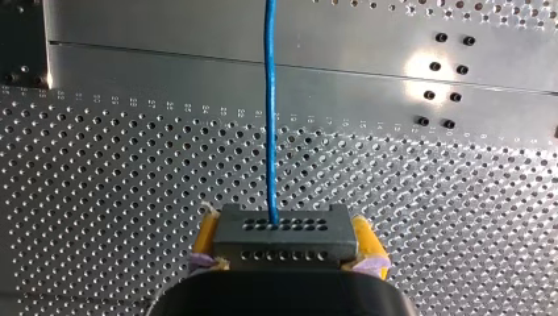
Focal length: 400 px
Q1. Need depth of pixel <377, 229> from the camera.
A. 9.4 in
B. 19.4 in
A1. B

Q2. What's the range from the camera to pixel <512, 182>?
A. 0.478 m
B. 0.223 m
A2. A

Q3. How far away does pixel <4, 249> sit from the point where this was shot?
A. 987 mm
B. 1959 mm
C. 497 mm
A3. C

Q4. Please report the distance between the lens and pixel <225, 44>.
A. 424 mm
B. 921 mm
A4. A

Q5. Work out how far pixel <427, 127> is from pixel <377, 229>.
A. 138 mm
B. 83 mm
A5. A

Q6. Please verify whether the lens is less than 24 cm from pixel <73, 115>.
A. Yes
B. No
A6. B

